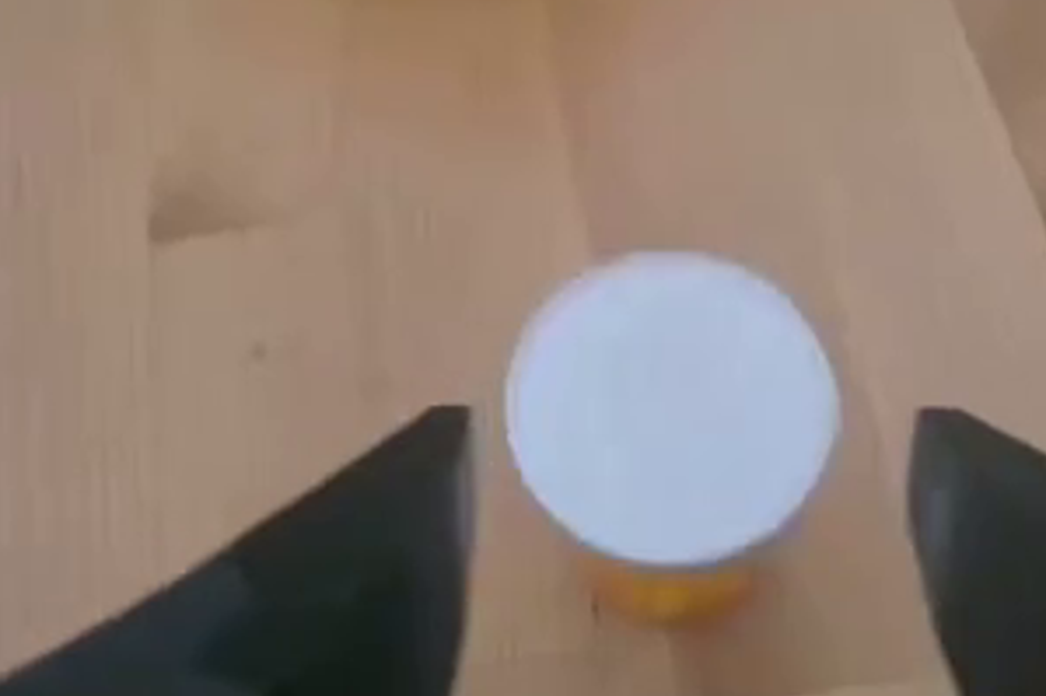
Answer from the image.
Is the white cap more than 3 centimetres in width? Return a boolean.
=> True
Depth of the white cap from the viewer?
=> 16.5 centimetres
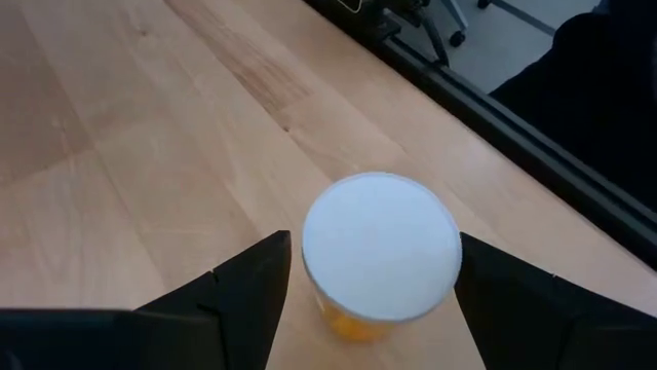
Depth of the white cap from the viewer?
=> 9.1 centimetres
